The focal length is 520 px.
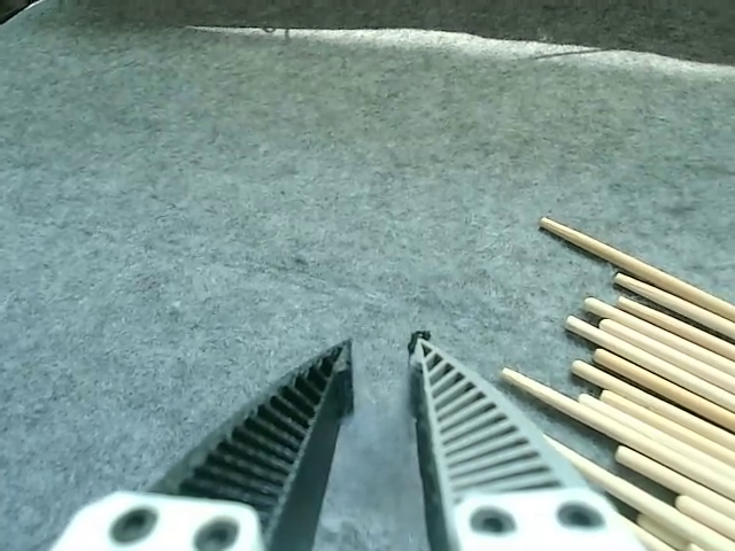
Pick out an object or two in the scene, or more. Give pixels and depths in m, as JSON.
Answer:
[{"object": "grey felt", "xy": [230, 172], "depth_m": 0.287}]

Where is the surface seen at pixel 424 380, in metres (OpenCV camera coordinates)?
(0.013, 0.024, 0.117)

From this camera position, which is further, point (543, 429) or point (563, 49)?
point (563, 49)

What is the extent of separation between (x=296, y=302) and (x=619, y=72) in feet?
0.757

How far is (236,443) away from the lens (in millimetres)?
94

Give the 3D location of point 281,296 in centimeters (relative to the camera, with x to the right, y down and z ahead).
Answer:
(-3.8, 0.9, 23.3)

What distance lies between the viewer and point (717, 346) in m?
0.193

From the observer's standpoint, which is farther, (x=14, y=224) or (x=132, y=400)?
(x=14, y=224)

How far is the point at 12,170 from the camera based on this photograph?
0.307m

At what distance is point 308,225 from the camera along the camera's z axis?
0.844 ft

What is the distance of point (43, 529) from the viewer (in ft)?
0.598

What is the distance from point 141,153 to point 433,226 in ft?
0.592

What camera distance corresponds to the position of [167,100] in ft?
1.100

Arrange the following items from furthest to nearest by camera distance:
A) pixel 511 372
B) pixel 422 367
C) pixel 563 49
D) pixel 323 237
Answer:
pixel 563 49
pixel 323 237
pixel 511 372
pixel 422 367

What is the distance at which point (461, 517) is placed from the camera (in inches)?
2.89

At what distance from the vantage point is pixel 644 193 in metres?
0.246

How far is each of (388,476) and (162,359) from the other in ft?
0.352

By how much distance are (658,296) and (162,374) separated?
20.5cm
